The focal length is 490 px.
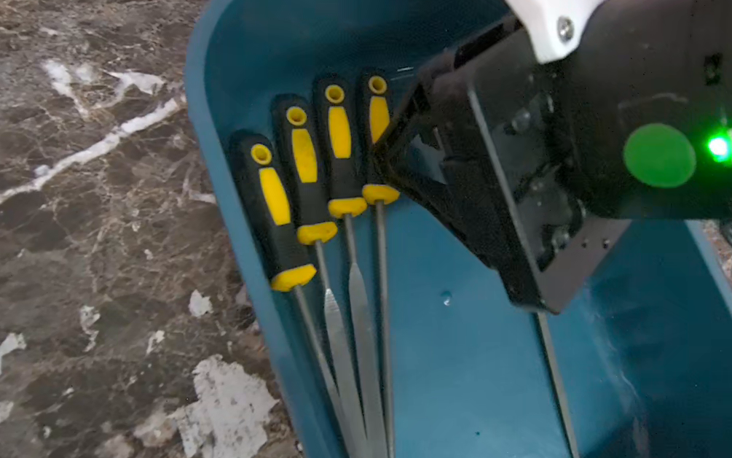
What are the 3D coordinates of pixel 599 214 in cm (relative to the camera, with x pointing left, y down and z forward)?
(-6.0, -0.4, 12.0)

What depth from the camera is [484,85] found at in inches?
4.09

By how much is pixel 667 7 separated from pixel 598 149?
0.030m

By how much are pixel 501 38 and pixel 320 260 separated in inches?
4.34

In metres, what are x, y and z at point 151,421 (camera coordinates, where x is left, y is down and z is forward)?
(0.076, 0.064, 0.186)

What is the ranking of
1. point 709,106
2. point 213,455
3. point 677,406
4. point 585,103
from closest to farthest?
1. point 709,106
2. point 585,103
3. point 213,455
4. point 677,406

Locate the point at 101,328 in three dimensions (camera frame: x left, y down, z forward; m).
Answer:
(0.095, 0.034, 0.191)

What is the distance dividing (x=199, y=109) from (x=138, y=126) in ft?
0.247

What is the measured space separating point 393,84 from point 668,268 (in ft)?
0.474

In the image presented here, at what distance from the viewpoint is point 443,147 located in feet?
0.388

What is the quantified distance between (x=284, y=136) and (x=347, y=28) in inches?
1.90

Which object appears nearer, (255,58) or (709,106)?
(709,106)

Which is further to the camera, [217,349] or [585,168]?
[217,349]

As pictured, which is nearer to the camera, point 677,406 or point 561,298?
point 561,298

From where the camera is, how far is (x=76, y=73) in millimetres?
215

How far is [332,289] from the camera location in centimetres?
20.4

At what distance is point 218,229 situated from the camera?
21.0cm

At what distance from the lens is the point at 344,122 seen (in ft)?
0.656

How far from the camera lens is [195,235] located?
207 mm

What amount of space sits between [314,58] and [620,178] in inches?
5.45

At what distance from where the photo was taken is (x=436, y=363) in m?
0.210

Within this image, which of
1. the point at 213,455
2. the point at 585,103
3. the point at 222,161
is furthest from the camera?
the point at 213,455

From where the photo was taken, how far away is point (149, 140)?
0.702 feet
